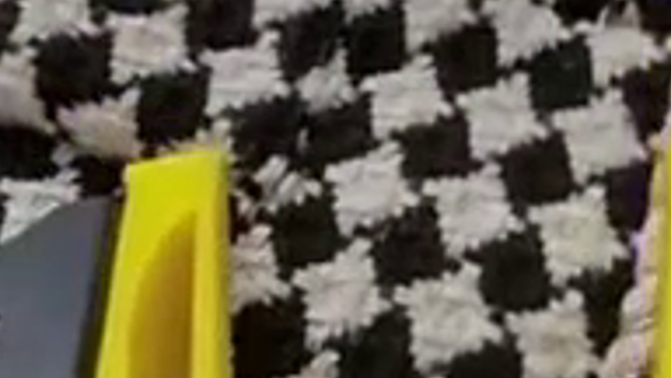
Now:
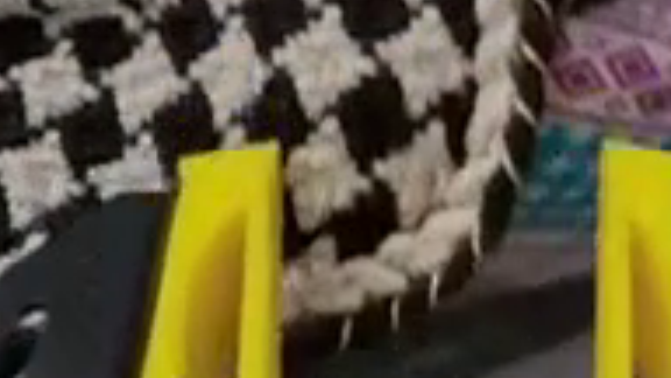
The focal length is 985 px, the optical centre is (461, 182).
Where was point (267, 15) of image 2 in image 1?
[399, 249]
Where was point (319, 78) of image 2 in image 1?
[439, 331]
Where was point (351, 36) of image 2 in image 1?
[484, 299]
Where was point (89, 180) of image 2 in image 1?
hidden
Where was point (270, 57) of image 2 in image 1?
[390, 292]
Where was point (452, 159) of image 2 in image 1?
out of view
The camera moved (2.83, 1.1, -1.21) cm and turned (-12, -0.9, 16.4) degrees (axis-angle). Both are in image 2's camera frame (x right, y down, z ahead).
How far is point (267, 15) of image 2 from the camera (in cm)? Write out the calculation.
Match in image 1: (399, 249)
Lens distortion: small
Corrected for the turn = (399, 249) rotated by (12, 0.9, -16.4) degrees = (406, 57)
Shift in x = 406 - 267 = 139 px
Pixels from centre = 406 - 461 = -55 px
Depth = (focal length × move right - pixels from centre × move ahead) / shift = (985 × 2.83 - (-55) × (-1.21)) / 139 = (2787.55 - 66.55) / 139 = 2721 / 139 = 19.6 cm
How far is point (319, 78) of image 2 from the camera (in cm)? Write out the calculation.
Match in image 1: (439, 331)
Lens distortion: small
Corrected for the turn = (439, 331) rotated by (12, 0.9, -16.4) degrees = (468, 124)
Shift in x = 468 - 319 = 149 px
Pixels from centre = 468 - 461 = 7 px
Depth = (focal length × move right - pixels from centre × move ahead) / shift = (985 × 2.83 - 7 × (-1.21)) / 149 = (2787.55 - (-8.47)) / 149 = 2796.02 / 149 = 18.8 cm
